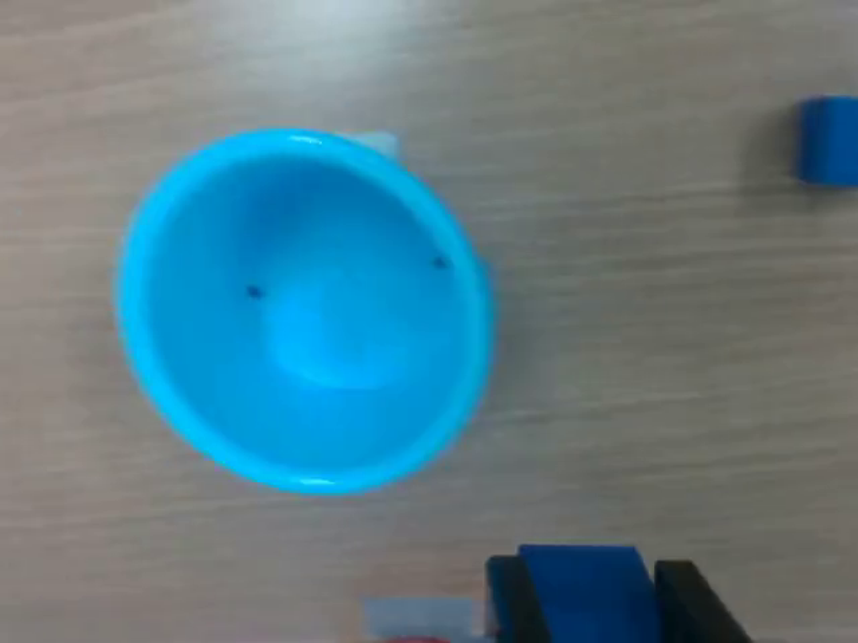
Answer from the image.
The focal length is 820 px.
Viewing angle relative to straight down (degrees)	15°
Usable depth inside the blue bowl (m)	0.070 meters
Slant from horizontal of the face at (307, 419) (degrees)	89°
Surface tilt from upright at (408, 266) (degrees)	85°
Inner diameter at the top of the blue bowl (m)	0.090 meters
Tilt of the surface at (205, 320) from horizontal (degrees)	86°
